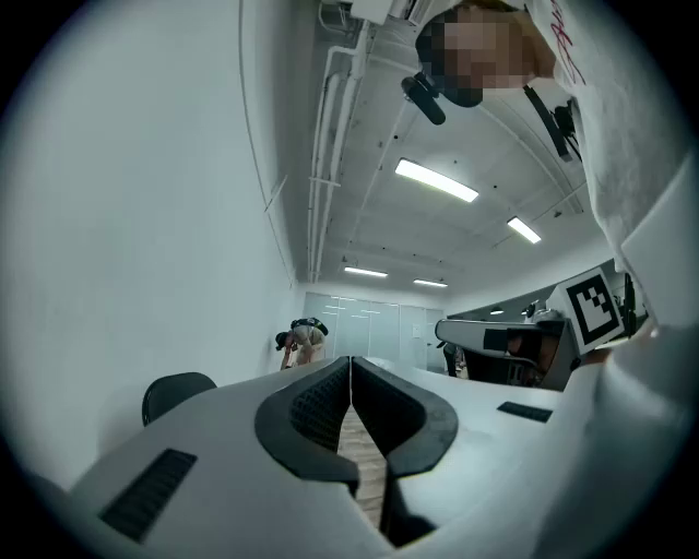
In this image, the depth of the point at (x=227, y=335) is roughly 1.065 metres.
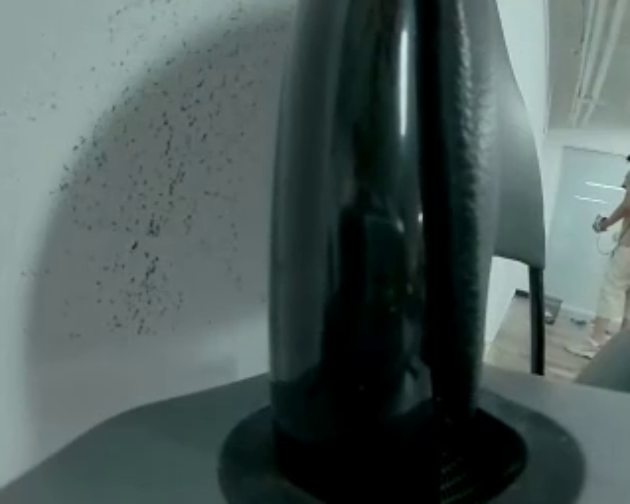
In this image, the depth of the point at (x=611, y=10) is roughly 1.031 metres.
